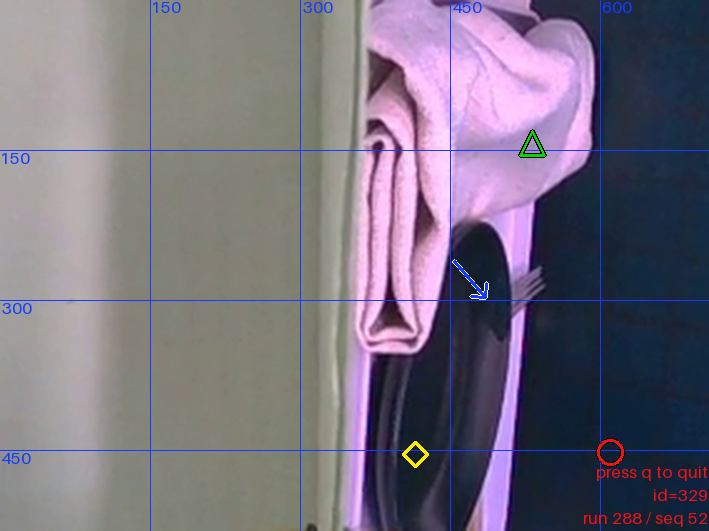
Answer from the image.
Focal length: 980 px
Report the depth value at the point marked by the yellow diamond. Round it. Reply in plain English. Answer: The estimated depth of the point marked by the yellow diamond from the camera is 16 inches.
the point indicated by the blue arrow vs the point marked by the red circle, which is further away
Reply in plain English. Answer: Of the point indicated by the blue arrow and the point marked by the red circle, the one farther from the camera is the point marked by the red circle.
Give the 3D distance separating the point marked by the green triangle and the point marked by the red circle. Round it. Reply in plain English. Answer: The point marked by the green triangle and the point marked by the red circle sit about 9 inches from each other.
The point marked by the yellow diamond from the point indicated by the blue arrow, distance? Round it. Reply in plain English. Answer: The straight-line distance between the point marked by the yellow diamond and the point indicated by the blue arrow is 3 inches.
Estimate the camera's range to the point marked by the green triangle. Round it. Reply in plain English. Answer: From the lens, the point marked by the green triangle is about 16 inches away.
